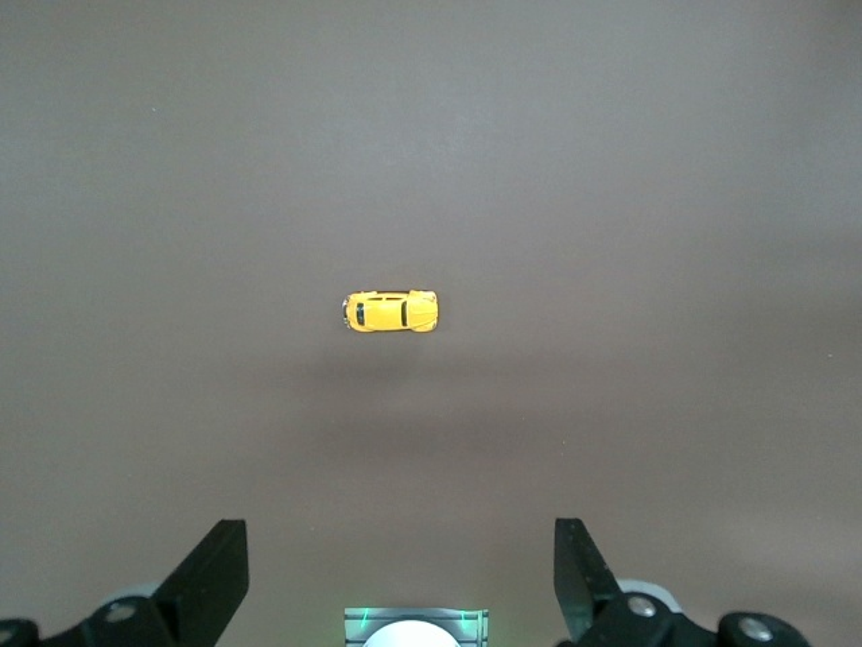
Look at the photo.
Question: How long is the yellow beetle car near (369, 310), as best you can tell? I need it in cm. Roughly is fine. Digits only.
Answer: 11

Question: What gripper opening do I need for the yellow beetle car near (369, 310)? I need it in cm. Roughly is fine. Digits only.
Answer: 4

